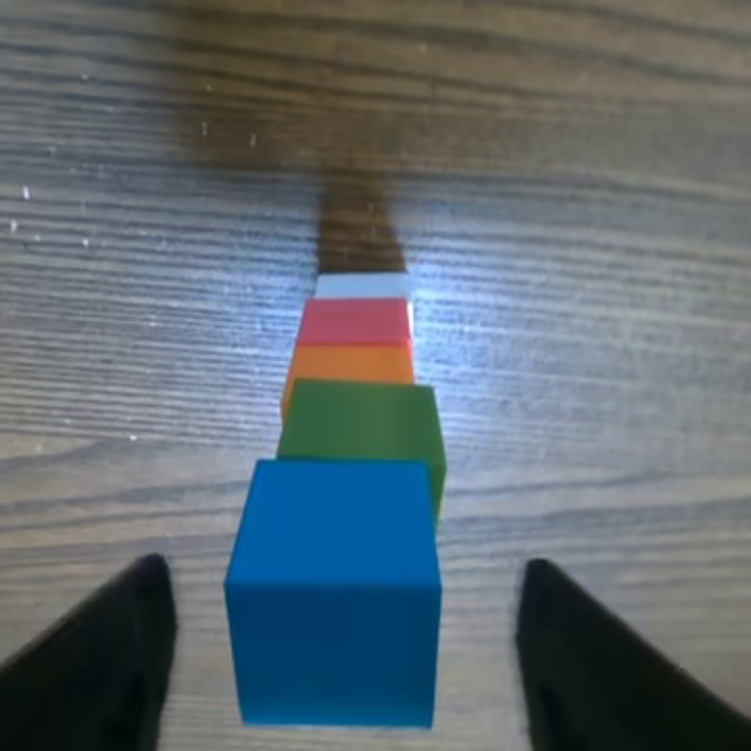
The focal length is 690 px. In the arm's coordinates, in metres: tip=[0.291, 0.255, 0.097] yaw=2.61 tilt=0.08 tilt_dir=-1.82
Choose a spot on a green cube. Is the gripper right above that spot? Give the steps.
Green cube: at (353, 420)
Where the gripper would land: (345, 592)
Offset right in the picture ≈ 0.000 m
Offset up in the picture ≈ 0.015 m
Picture right, in the arm's axes = (cos(yaw), sin(yaw)) = (cos(2.61), sin(2.61)) = (-0.862, 0.507)
Picture up, in the arm's axes = (-sin(yaw), cos(yaw)) = (-0.507, -0.862)
Move = offset right × picture right + offset up × picture up = 0.000 × (-0.862, 0.507) + 0.015 × (-0.507, -0.862) = (-0.008, -0.013) m
Goal = tip + move = (0.291, 0.255) + (-0.008, -0.013) = (0.283, 0.242) m
Distance to move = √((-0.008)² + (-0.013)²) = 0.015 m
Lined up (within 0.02 m)? 0.015 < 0.02, so yes
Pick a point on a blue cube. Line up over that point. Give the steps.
Blue cube: at (334, 591)
Where the gripper would land: (345, 592)
Offset right in the picture ≈ -0.001 m
Offset up in the picture ≈ 0.011 m
Picture right, in the arm's axes = (cos(yaw), sin(yaw)) = (cos(2.61), sin(2.61)) = (-0.862, 0.507)
Picture up, in the arm's axes = (-sin(yaw), cos(yaw)) = (-0.507, -0.862)
Move = offset right × picture right + offset up × picture up = -0.001 × (-0.862, 0.507) + 0.011 × (-0.507, -0.862) = (-0.005, -0.010) m
Goal = tip + move = (0.291, 0.255) + (-0.005, -0.010) = (0.286, 0.245) m
Distance to move = √((-0.005)² + (-0.010)²) = 0.011 m
Lined up before the move (within 0.02 m)? 0.011 < 0.02, so yes
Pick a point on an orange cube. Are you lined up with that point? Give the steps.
Orange cube: at (376, 364)
Where the gripper would land: (345, 592)
Offset right in the picture ≈ 0.004 m
Offset up in the picture ≈ 0.015 m
Picture right, in the arm's axes = (cos(yaw), sin(yaw)) = (cos(2.61), sin(2.61)) = (-0.862, 0.507)
Picture up, in the arm's axes = (-sin(yaw), cos(yaw)) = (-0.507, -0.862)
Move = offset right × picture right + offset up × picture up = 0.004 × (-0.862, 0.507) + 0.015 × (-0.507, -0.862) = (-0.011, -0.011) m
Goal = tip + move = (0.291, 0.255) + (-0.011, -0.011) = (0.280, 0.244) m
Distance to move = √((-0.011)² + (-0.011)²) = 0.016 m
Lined up (within 0.02 m)? 0.016 < 0.02, so yes
